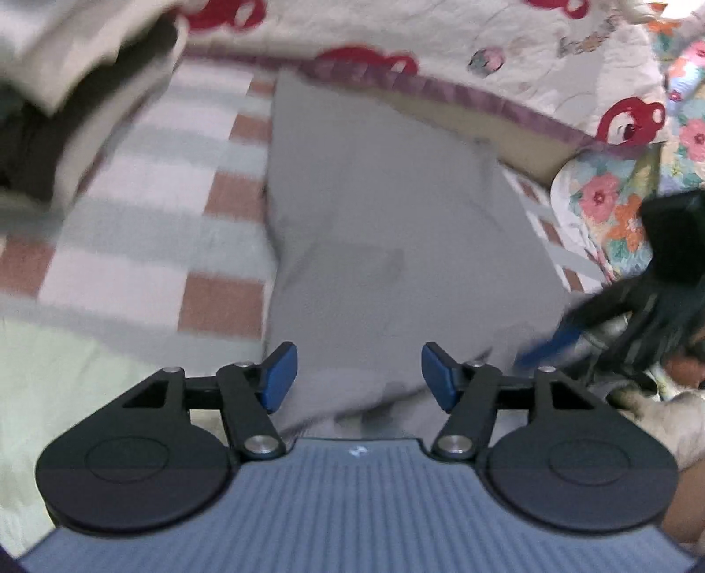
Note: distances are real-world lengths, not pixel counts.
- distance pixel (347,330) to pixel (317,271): 0.066 metres
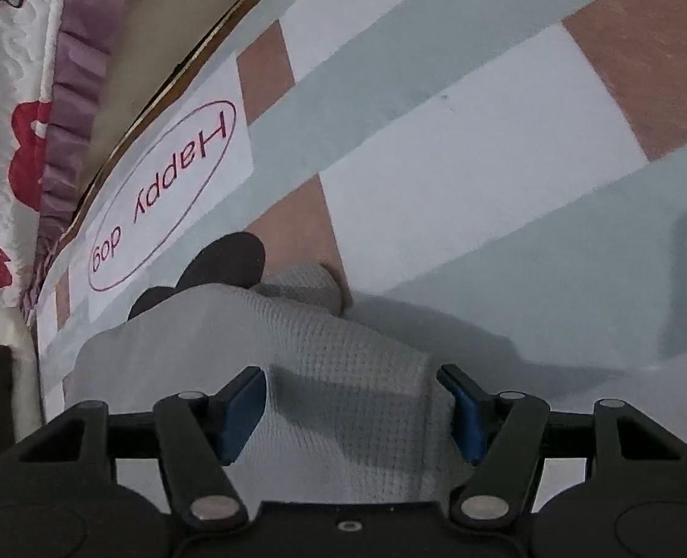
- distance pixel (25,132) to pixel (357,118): 0.345 metres
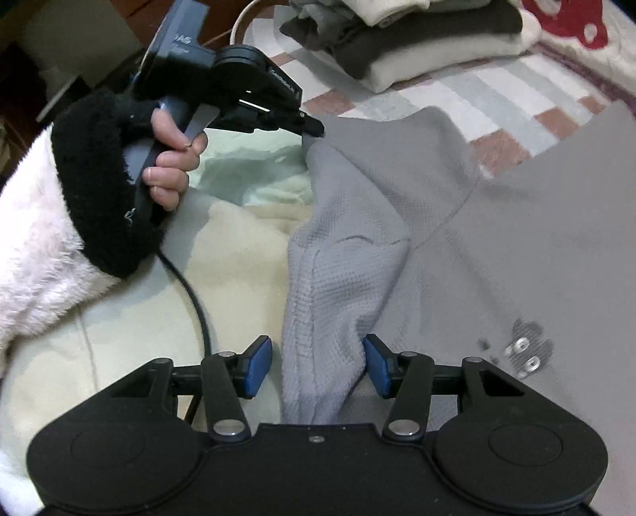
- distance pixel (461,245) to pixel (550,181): 0.160 metres
